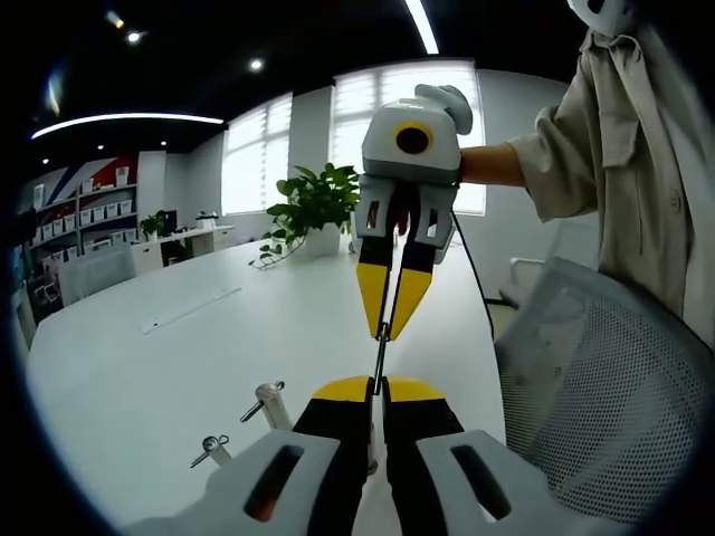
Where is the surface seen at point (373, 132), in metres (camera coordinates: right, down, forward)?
(0.000, -0.100, 0.147)

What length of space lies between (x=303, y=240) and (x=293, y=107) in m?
2.848

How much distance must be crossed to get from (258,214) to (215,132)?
2.321 metres

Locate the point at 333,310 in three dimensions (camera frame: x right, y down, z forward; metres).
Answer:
(-0.076, 0.073, 0.442)

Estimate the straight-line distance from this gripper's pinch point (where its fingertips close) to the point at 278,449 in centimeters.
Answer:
7.5

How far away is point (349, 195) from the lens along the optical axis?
0.822 metres

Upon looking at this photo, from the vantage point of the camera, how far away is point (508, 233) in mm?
2095

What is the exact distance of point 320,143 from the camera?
251.7 centimetres

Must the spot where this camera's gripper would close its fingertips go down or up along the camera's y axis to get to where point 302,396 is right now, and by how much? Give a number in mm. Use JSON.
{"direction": "down", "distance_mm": 78}

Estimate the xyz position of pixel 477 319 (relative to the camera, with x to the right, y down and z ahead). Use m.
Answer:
(0.191, 0.087, 0.398)

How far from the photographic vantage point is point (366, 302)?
14.9cm

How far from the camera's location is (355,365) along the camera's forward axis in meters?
0.285

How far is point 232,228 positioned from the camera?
113.03 inches

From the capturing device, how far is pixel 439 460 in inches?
1.75

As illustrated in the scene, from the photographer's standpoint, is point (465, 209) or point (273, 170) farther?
point (273, 170)

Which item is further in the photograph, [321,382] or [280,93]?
[280,93]

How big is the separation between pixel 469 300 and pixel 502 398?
27.5 cm

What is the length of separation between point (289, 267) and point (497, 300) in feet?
7.098

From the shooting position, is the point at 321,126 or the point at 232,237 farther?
the point at 232,237

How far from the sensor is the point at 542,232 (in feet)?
6.371

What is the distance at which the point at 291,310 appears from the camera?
43.3cm

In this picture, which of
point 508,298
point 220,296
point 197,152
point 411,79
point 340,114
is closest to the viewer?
point 220,296

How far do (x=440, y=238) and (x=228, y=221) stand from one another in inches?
166.63

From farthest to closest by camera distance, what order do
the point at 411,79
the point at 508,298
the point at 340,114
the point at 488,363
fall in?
the point at 340,114 → the point at 411,79 → the point at 508,298 → the point at 488,363

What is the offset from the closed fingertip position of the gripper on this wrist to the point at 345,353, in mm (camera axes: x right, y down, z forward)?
(-41, 53, 195)

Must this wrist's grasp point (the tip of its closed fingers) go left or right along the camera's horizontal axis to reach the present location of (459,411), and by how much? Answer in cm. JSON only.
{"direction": "right", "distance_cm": 8.6}

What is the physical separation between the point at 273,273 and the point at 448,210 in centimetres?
62.2
